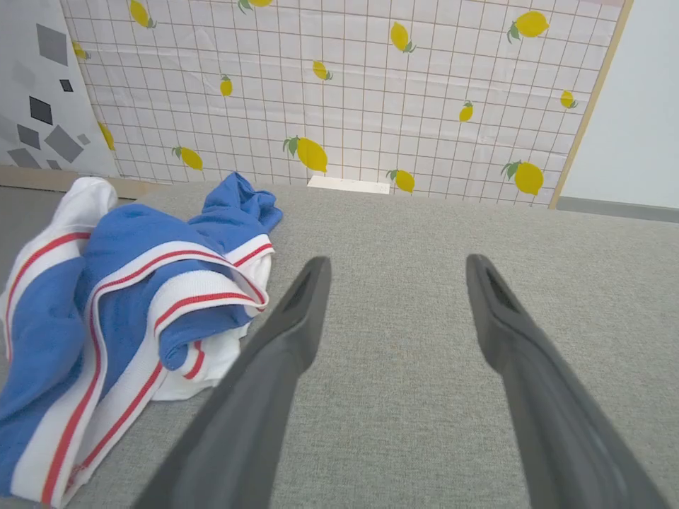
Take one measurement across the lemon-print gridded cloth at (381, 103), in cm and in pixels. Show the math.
Real size ~ 116.0 cm
Endpoints: (93, 103), (588, 103)
Apparent size = 588 - 93 = 495 px
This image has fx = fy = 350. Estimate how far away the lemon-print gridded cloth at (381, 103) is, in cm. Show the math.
Distance = focal length * real size / apparent size = 350 * 116.0 / 495 = 82.0 cm
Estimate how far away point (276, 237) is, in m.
0.332
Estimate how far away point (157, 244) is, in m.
0.209
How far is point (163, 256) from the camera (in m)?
0.202
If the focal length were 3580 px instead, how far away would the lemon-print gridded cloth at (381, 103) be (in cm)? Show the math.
Distance = focal length * real size / apparent size = 3580 * 116.0 / 495 = 838.9 cm
